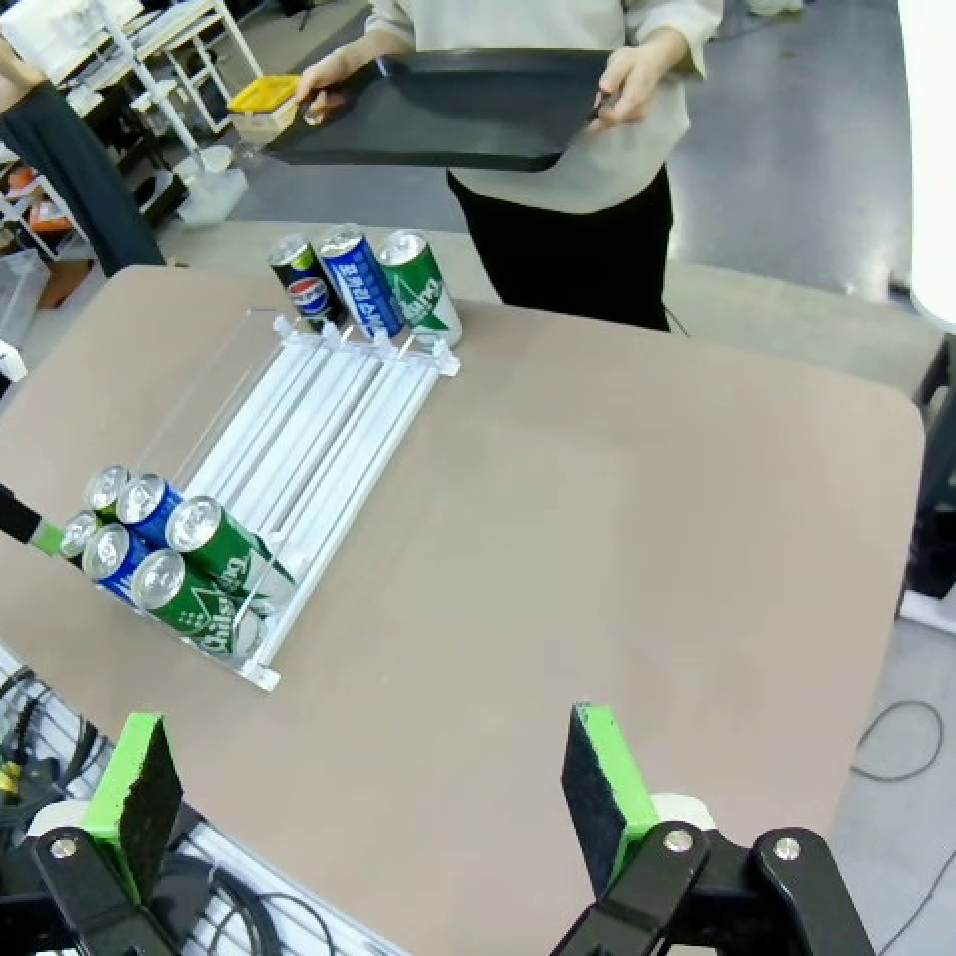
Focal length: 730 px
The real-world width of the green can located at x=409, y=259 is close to 0.050 m.
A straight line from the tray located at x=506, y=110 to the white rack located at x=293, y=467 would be 0.430 m long.
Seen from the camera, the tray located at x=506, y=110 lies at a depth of 0.656 m.
